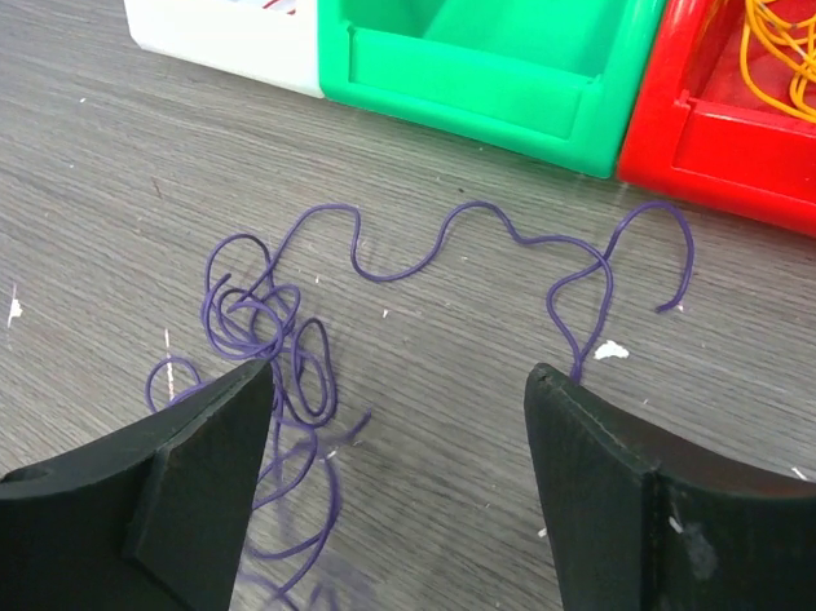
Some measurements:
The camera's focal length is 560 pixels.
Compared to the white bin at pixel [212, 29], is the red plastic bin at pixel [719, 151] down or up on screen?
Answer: down
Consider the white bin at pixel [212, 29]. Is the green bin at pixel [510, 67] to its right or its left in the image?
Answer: right
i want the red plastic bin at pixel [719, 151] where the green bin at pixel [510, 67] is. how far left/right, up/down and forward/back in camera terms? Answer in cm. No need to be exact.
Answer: left: 6 centimetres, up: 3 centimetres, forward: 2 centimetres
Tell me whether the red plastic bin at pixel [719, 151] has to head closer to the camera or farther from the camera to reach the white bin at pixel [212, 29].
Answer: farther
